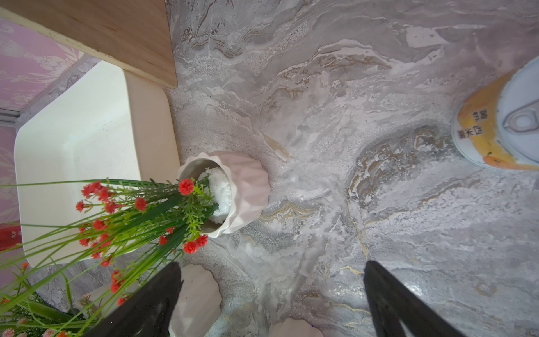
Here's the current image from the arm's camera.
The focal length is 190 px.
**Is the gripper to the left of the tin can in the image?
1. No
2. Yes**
2.

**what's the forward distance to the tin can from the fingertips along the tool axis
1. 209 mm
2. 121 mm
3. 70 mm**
3.

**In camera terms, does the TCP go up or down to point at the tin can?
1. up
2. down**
1.

